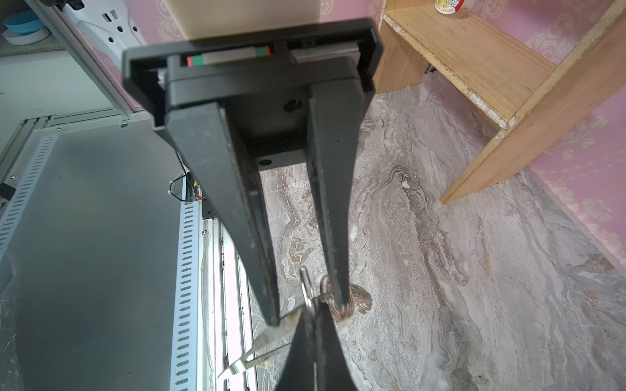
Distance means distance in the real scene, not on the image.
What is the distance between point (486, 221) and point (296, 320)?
521mm

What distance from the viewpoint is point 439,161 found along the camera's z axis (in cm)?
56.6

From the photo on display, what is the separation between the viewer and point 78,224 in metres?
0.472

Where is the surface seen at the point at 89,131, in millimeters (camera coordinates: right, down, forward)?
(-629, -153, 612)

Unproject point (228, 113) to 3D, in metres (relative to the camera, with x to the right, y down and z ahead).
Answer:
(-0.034, -0.028, 0.086)

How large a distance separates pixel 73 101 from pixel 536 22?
4.041ft

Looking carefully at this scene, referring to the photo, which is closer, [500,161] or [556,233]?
[500,161]

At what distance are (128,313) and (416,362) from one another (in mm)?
498

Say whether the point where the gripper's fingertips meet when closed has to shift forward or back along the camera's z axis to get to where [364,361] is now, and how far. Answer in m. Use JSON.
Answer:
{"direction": "forward", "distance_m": 0.261}

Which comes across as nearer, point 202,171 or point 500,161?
point 202,171

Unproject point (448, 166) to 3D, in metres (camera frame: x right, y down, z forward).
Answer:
(0.339, -0.056, 0.558)

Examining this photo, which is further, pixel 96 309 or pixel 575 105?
pixel 96 309

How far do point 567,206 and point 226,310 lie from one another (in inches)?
30.11

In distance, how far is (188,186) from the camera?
52.3 centimetres

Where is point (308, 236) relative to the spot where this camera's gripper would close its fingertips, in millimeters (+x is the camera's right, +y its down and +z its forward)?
(-11, 41, 368)

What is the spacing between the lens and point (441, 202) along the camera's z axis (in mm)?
505

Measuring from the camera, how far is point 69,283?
1.349 feet

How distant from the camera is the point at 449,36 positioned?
1.506 feet

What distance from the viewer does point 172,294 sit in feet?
1.323

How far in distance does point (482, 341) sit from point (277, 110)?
0.489 meters

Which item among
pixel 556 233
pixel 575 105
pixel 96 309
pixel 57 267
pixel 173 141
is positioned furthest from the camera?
pixel 556 233

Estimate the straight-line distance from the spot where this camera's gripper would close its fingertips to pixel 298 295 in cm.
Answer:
33.8

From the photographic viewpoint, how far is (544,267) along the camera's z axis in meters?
0.432

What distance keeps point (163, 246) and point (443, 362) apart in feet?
1.798

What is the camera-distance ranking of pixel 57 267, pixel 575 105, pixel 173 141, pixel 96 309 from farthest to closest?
pixel 57 267 → pixel 96 309 → pixel 575 105 → pixel 173 141

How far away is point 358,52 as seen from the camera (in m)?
0.095

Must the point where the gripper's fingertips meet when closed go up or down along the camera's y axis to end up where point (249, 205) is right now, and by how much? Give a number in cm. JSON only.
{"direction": "up", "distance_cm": 4.5}
